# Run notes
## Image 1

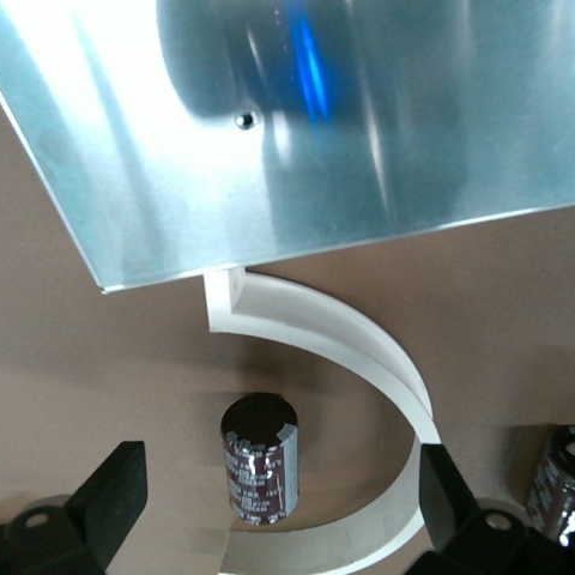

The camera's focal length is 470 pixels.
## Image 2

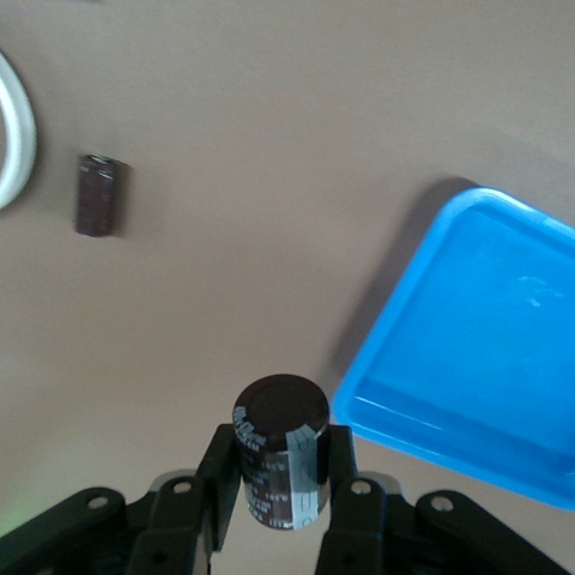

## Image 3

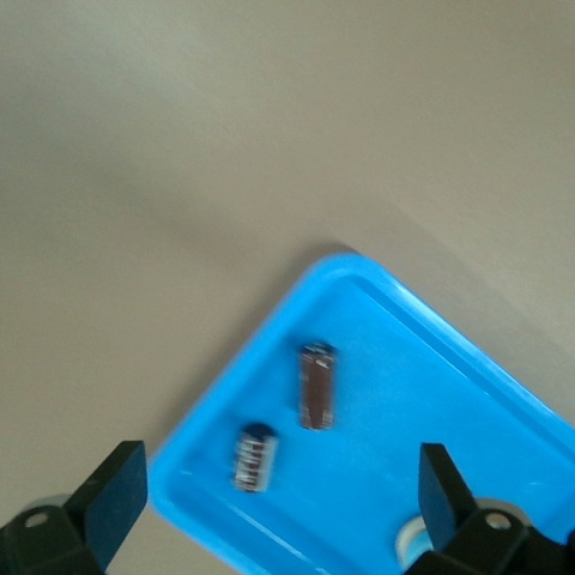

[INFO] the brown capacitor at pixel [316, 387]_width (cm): 2.6
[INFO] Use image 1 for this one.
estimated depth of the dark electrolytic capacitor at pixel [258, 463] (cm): 17.1
